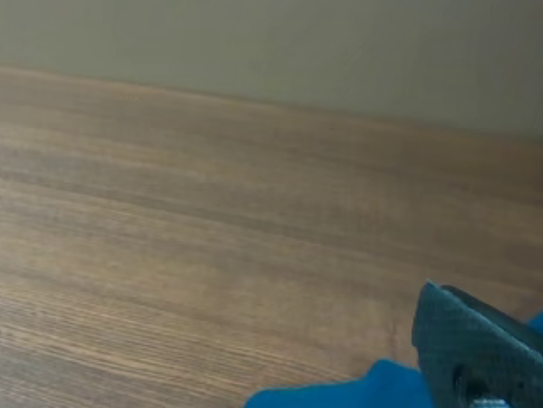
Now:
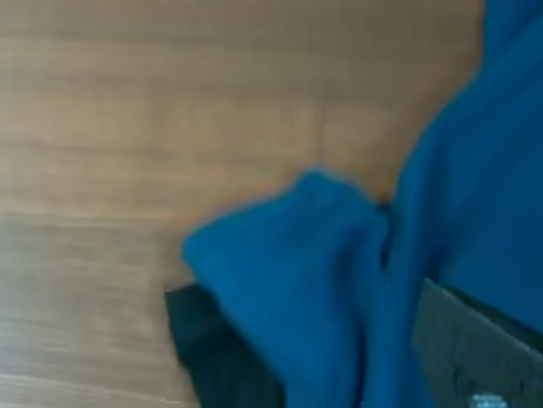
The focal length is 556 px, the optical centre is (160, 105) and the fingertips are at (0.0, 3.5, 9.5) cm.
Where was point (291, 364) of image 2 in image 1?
out of view
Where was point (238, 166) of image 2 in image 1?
[302, 345]
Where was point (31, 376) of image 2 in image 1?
out of view
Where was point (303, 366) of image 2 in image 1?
out of view
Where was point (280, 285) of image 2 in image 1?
out of view
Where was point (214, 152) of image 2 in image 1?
[277, 328]
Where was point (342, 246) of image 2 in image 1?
out of view
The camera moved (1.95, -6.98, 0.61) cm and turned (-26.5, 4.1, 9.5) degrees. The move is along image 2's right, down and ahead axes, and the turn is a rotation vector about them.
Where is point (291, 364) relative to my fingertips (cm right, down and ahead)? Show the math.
Same point in image 1: out of view, so can't triangulate
Depth by eye ~ 26.8 cm
Right of the camera = (x - centre x) * depth / focal length = (291 - 160) * 26.8 / 556 = 6.3 cm
Down from the camera = (y - centre y) * depth / focal length = (364 - 105) * 26.8 / 556 = 12.5 cm
Offset = (right, down, depth) - fingertips = (6.3, 12.5, 26.8) - (0.0, 3.5, 9.5) = (6.3, 9.0, 17.3) cm
Between the fingers? no
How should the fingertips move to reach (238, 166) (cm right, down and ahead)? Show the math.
Same point in image 1: (302, 345)
Lens distortion: small
Corrected for the turn = (302, 345) rotated by (26.5, -4.1, -9.5) degrees = (265, 53)
Disparity in y = 53 - 166 = -113 px
Pixels from centre = 53 - 105 = -52 px
Depth = (focal length * move down - pixels from centre * move ahead) / disparity = (556 * (-6.98) - (-52) * 0.61) / (-113) = (-3880.88 - (-31.72)) / (-113) = -3849.16 / (-113) = 34.1 cm
Right of the camera = (x - centre x) * depth / focal length = (238 - 160) * 34.1 / 556 = 4.8 cm
Down from the camera = (y - centre y) * depth / focal length = (166 - 105) * 34.1 / 556 = 3.7 cm
Offset = (right, down, depth) - fingertips = (4.8, 3.7, 34.1) - (0.0, 3.5, 9.5) = (4.8, 0.2, 24.6) cm
Between the fingers? no
